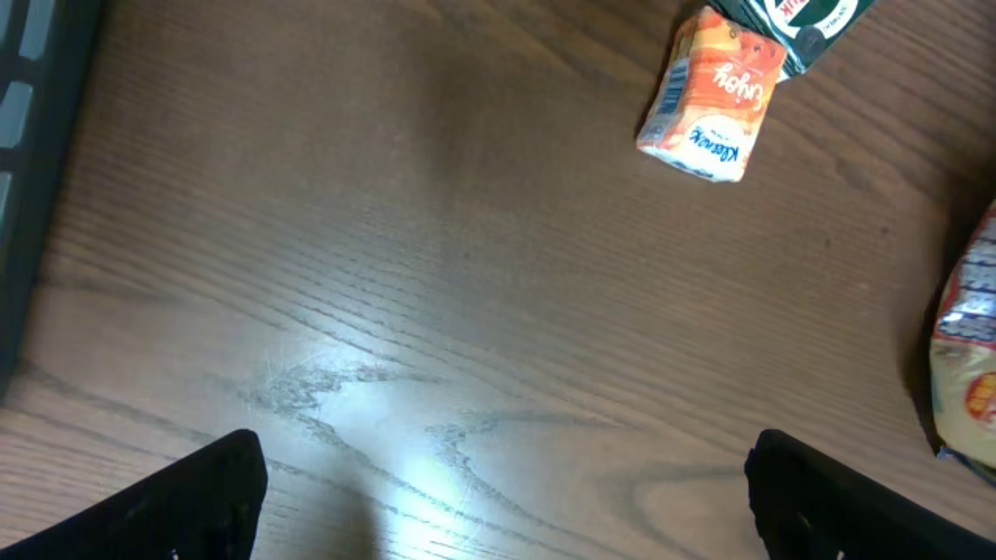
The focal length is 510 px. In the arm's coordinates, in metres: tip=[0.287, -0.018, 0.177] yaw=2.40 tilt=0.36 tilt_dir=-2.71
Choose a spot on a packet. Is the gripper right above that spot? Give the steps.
Packet: at (962, 339)
Spot straight below the gripper: (450, 302)
Gap right in the picture ≈ 0.315 m
Gap up in the picture ≈ -0.026 m
Picture right, in the arm's axes = (cos(yaw), sin(yaw)) = (cos(2.40), sin(2.40)) = (-0.737, 0.675)
Picture up, in the arm's axes = (-sin(yaw), cos(yaw)) = (-0.675, -0.737)
Move = gap right × picture right + gap up × picture up = 0.315 × (-0.737, 0.675) + (-0.026) × (-0.675, -0.737) = (-0.215, 0.232) m
Goal = tip + move = (0.287, -0.018) + (-0.215, 0.232) = (0.072, 0.214) m
Distance to move = √((-0.215)² + 0.232²) = 0.316 m
Lined up (within 0.02 m)? 0.316 ≥ 0.02, so no
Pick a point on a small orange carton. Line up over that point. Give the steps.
Small orange carton: at (724, 67)
Spot straight below the gripper: (450, 302)
Gap right in the picture ≈ 0.133 m
Gap up in the picture ≈ 0.121 m
Picture right, in the arm's axes = (cos(yaw), sin(yaw)) = (cos(2.40), sin(2.40)) = (-0.737, 0.675)
Picture up, in the arm's axes = (-sin(yaw), cos(yaw)) = (-0.675, -0.737)
Move = gap right × picture right + gap up × picture up = 0.133 × (-0.737, 0.675) + 0.121 × (-0.675, -0.737) = (-0.180, 0.001) m
Goal = tip + move = (0.287, -0.018) + (-0.180, 0.001) = (0.107, -0.017) m
Distance to move = √((-0.180)² + 0.001²) = 0.180 m
Lined up to begin with (within 0.02 m)? 0.180 ≥ 0.02, so no
